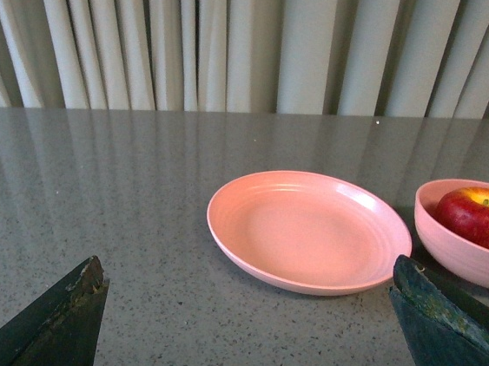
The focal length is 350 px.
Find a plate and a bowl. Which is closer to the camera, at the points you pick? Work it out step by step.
Plate: pixel (308, 231), depth ≈ 36.8 cm
Bowl: pixel (451, 245), depth ≈ 28.2 cm
Depths: 28.2 < 36.8
Closer: bowl
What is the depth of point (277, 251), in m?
0.339
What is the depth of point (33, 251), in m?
0.336
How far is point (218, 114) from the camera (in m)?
0.720
